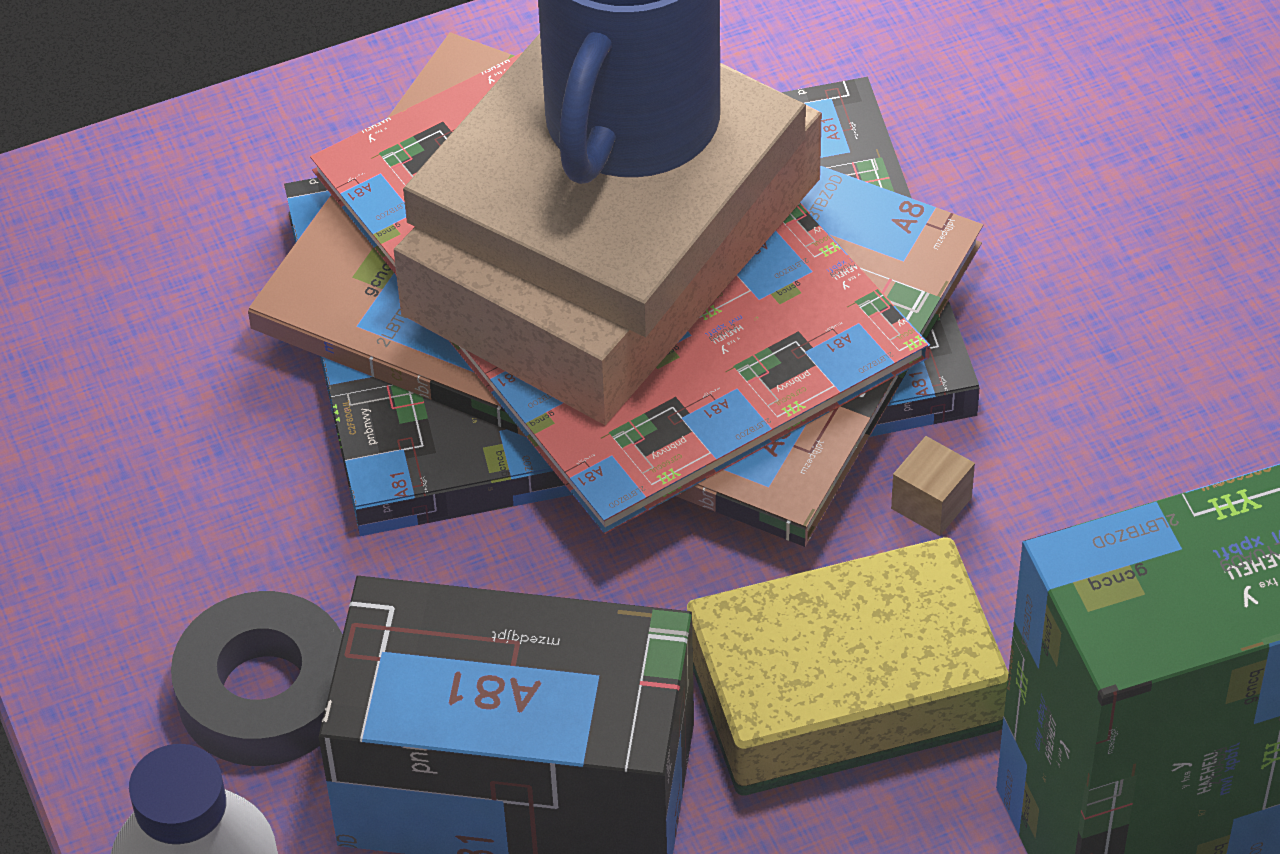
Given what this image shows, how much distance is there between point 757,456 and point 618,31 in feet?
0.589

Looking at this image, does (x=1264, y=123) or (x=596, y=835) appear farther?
(x=1264, y=123)

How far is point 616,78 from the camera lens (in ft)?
4.388

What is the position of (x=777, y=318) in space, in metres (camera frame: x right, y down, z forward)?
(0.054, -0.043, 1.419)

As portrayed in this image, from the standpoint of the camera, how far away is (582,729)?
1264 mm

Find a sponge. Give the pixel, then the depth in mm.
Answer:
(847,665), 1326 mm

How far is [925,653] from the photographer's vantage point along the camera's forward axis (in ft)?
4.357

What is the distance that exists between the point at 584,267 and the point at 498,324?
0.049m

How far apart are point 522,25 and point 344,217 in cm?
15.5

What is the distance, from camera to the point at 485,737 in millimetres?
1262

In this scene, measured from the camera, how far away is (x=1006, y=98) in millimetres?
1542

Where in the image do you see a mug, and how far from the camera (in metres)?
(630, 83), 1.339 metres

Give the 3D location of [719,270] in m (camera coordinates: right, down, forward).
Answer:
(0.031, -0.061, 1.414)

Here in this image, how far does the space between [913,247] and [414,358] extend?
0.675 feet

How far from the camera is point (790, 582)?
1349 millimetres

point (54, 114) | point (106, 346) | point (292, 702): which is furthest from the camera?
point (54, 114)

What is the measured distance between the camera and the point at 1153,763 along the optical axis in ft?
3.987

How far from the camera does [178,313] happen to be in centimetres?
148.0

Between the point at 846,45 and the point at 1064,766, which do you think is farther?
the point at 846,45
